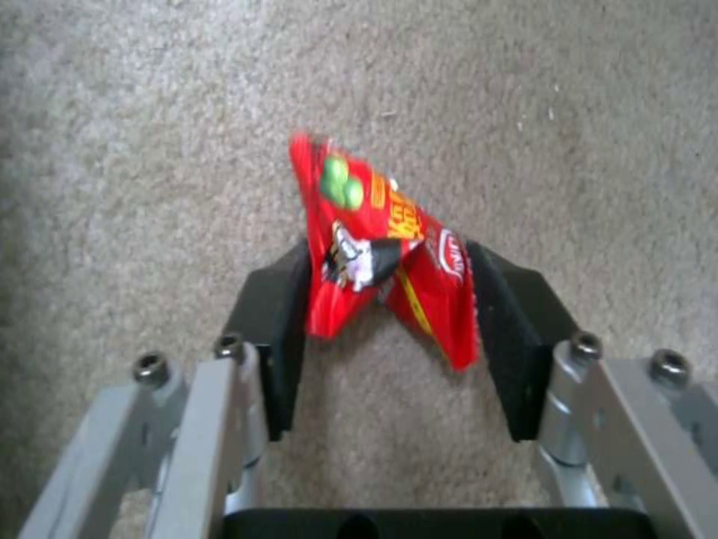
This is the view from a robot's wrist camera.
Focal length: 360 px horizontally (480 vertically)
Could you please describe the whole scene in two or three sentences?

A gripper with black fingertips and silver-grey metal linkages is holding a small red packet with yellow lettering and green round shapes printed on it. Below it is a plain beige-grey carpet with a few tiny pale specks.

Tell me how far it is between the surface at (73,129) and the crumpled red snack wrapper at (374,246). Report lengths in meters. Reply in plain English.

Estimated: 0.118 m.

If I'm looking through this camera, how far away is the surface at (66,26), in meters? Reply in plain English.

Close to 0.139 m.

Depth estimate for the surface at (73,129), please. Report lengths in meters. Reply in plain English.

About 0.134 m.

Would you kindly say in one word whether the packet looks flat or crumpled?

Crumpled

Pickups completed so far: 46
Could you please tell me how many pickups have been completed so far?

So far, 46 pickups have been completed.

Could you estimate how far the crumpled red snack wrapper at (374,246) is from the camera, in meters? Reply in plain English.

Looks like 0.112 m.

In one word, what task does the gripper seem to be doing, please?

Grasping

